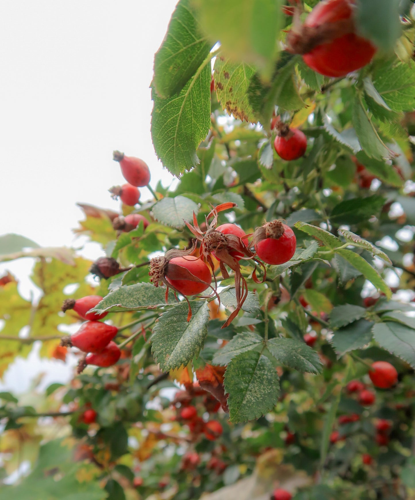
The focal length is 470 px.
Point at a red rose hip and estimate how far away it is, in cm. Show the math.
Pixel: (91, 336)
Edges: (62, 344), (117, 330)
Size in the image = √((117 - 62)² + (344 - 330)²) = 57 px
Real size ≈ 1.8 cm
Distance from the camera = focal length · real size / size in the image = 470 · 1.8 / 57 = 14.8 cm
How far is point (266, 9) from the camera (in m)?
0.070
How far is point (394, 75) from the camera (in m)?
0.136
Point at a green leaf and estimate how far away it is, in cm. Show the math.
Pixel: (182, 122)
Edges: (168, 169), (207, 60)
Size in the image = √((207 - 168)² + (169 - 60)²) = 116 px
Real size ≈ 3.1 cm
Distance from the camera = focal length · real size / size in the image = 470 · 3.1 / 116 = 12.6 cm
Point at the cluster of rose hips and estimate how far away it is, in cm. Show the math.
Pixel: (225, 252)
Edges: (150, 278), (294, 234)
Size in the image = √((294 - 150)² + (278 - 234)²) = 151 px
Real size ≈ 3.8 cm
Distance from the camera = focal length · real size / size in the image = 470 · 3.8 / 151 = 11.8 cm
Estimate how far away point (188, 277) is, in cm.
11.9
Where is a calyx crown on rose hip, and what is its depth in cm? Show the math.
Pixel: (224, 254)
Edges: (208, 214), (244, 301)
Size in the image = √((244 - 208)² + (301 - 214)²) = 94 px
Real size ≈ 2.4 cm
Distance from the camera = focal length · real size / size in the image = 470 · 2.4 / 94 = 12.0 cm
